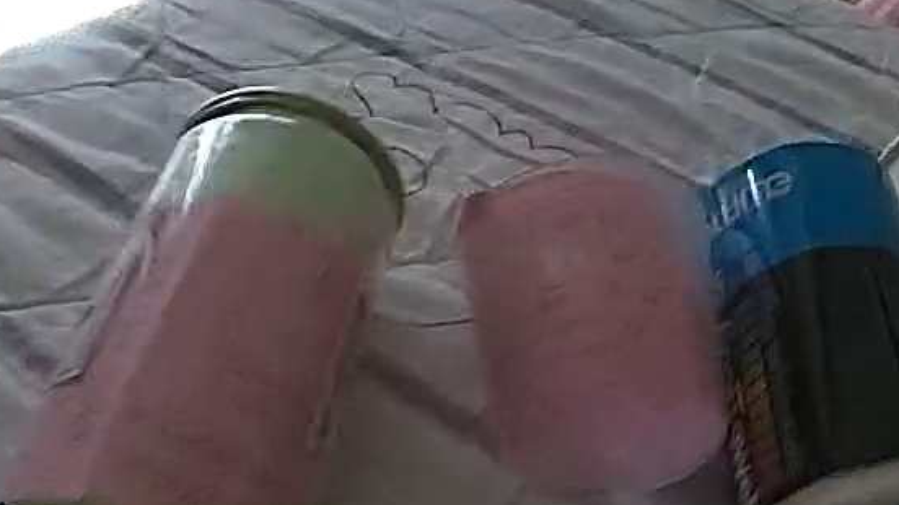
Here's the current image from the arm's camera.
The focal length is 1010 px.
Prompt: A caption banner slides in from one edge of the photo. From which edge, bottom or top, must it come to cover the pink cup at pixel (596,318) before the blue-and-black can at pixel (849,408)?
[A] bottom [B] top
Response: B

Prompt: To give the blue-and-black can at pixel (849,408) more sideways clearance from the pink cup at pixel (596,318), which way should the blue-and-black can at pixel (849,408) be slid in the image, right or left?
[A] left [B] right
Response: B

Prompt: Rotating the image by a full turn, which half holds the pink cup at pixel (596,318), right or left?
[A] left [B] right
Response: B

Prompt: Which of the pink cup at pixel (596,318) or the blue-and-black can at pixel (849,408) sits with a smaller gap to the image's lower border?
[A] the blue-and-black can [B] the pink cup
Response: A

